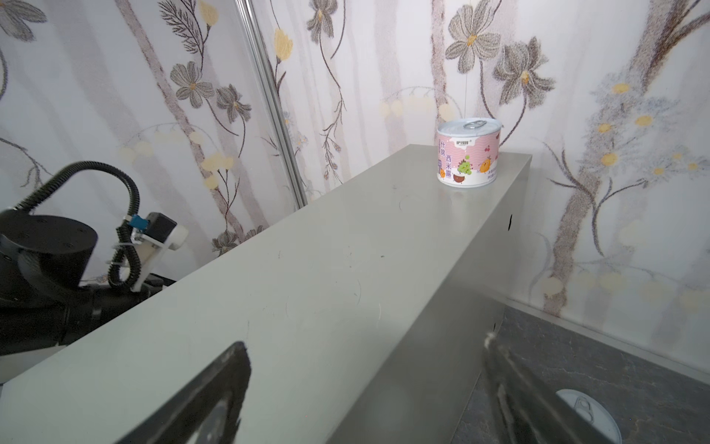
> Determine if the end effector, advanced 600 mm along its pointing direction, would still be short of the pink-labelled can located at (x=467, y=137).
No
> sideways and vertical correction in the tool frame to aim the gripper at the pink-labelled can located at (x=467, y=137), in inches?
4.7 right, then 1.2 up
